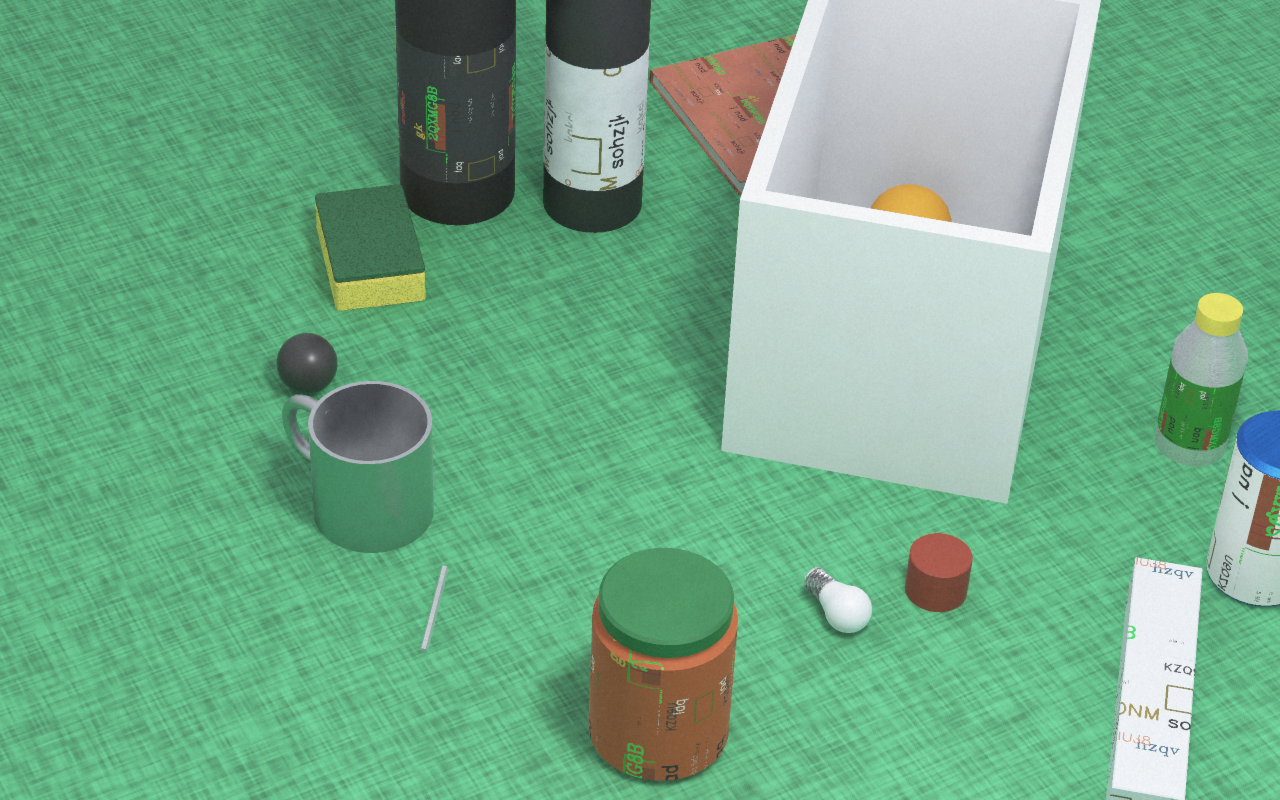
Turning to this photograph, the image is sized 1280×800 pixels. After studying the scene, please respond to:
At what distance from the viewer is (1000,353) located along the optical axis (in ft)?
5.985

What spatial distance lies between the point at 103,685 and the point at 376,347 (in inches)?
14.29

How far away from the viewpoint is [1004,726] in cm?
175.7

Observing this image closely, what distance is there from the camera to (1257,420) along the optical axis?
1.798m

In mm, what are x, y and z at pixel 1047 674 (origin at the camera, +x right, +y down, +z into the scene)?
(261, 176, 1792)

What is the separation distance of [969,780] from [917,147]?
557mm

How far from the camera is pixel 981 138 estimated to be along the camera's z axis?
2067 millimetres

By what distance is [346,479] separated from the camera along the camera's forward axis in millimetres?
1810

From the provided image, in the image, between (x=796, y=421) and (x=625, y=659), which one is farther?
(x=796, y=421)

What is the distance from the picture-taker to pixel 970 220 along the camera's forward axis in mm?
2118

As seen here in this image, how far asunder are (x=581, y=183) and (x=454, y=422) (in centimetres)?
23.8

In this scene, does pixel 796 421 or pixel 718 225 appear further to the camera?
pixel 718 225

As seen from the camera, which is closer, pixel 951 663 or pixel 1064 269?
pixel 951 663

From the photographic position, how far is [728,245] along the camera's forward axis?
2.108 meters

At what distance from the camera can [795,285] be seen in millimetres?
1827

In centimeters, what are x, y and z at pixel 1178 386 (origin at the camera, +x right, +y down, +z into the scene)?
(36.8, -0.9, 190.8)

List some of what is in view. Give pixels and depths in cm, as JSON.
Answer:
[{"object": "jar", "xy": [662, 664], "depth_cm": 164.1}, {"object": "sponge", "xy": [370, 247], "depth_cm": 203.8}]

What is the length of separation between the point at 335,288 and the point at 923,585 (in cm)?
49.5
